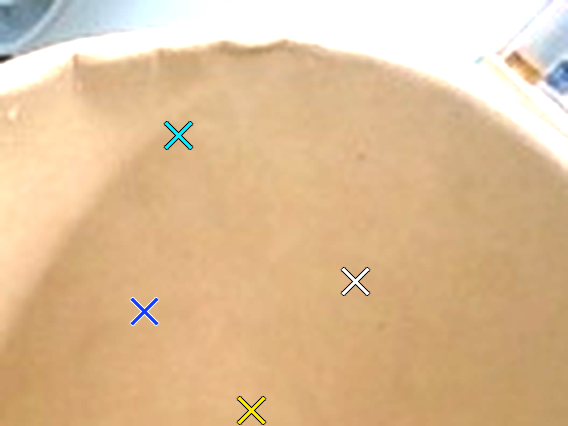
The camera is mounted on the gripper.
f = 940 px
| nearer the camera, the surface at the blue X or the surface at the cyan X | the surface at the cyan X |
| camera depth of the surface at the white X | 10.7 centimetres |
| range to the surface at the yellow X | 13.0 centimetres |
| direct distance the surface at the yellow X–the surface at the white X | 3.2 centimetres |
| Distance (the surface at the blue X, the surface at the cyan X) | 3.0 centimetres |
